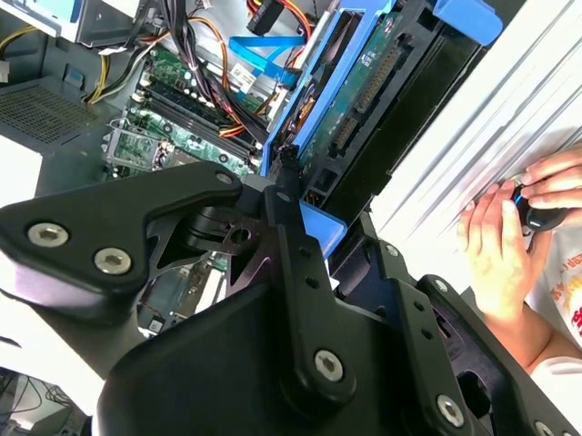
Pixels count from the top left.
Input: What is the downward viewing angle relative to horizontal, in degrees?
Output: 60
